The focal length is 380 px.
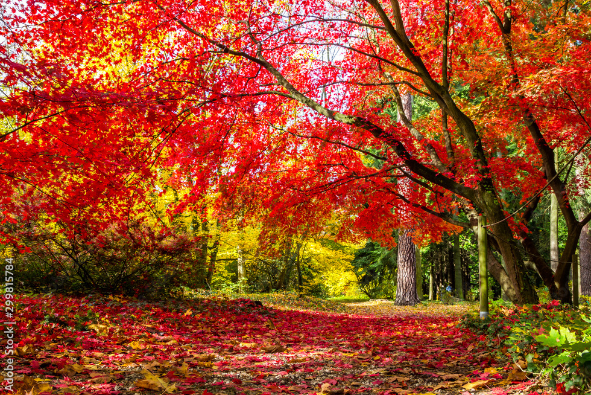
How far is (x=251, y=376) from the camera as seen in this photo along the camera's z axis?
352 cm

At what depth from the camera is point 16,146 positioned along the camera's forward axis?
488 cm

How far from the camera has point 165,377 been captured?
10.6 feet

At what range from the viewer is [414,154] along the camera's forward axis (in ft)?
22.8

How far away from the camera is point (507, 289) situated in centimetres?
656

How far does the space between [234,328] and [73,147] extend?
154 inches

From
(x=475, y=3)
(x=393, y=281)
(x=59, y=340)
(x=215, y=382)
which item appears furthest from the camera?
(x=393, y=281)

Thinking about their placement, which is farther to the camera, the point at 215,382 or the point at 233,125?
the point at 233,125

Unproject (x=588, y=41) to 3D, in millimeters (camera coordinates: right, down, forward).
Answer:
(4785, -2537, 6170)

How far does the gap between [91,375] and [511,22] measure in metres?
8.67

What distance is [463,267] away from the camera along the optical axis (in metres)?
24.7

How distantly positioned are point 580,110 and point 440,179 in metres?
3.05

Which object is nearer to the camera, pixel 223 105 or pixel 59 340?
pixel 59 340

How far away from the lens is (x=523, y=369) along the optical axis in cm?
293

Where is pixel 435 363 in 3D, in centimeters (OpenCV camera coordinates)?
(146, 173, 394)

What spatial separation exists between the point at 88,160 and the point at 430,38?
22.4ft

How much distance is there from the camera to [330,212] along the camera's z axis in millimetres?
8924

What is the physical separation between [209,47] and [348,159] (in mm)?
3561

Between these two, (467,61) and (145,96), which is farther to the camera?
(467,61)

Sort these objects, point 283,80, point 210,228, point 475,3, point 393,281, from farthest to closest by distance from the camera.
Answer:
point 393,281, point 210,228, point 475,3, point 283,80

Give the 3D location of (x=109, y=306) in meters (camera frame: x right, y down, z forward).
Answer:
(-3.23, 1.89, 6.59)

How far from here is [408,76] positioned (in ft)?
28.1

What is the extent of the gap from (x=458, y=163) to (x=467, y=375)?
3813 mm
